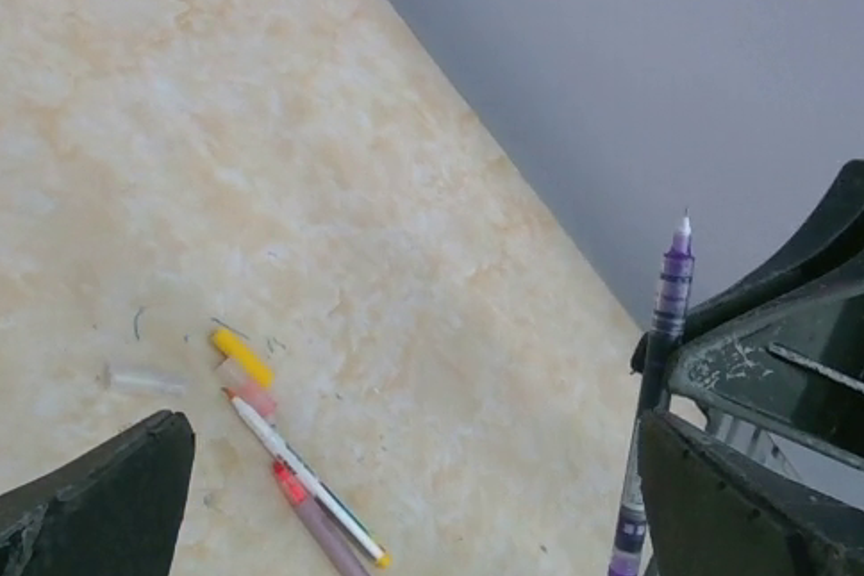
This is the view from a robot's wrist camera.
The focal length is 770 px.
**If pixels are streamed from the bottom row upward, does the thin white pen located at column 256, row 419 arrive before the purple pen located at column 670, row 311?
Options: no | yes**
yes

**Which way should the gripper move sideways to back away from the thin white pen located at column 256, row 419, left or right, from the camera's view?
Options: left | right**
right

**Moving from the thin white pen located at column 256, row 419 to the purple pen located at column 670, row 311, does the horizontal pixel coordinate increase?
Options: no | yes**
yes

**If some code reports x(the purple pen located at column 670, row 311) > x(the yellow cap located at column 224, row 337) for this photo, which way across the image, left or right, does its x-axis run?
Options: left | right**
right

